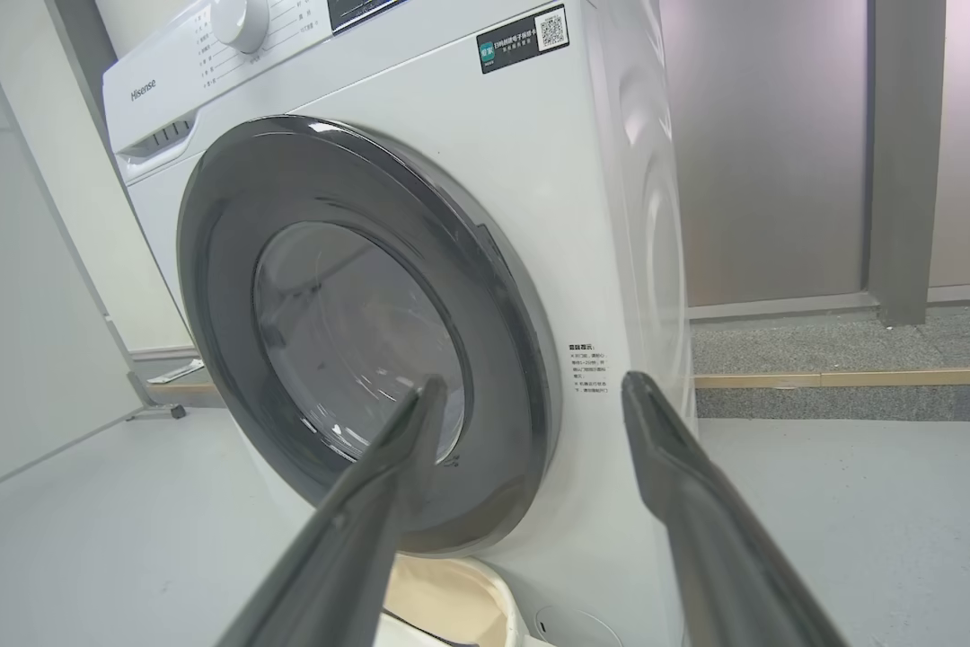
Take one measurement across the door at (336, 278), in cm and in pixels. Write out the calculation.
True span ≈ 46.7 cm
Edges: (250, 121), (481, 543)
Span in the image = √((481 - 250)² + (543 - 121)²) = 481 px
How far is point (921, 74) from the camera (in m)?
0.856
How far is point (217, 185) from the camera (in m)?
0.446
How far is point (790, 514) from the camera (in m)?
0.746
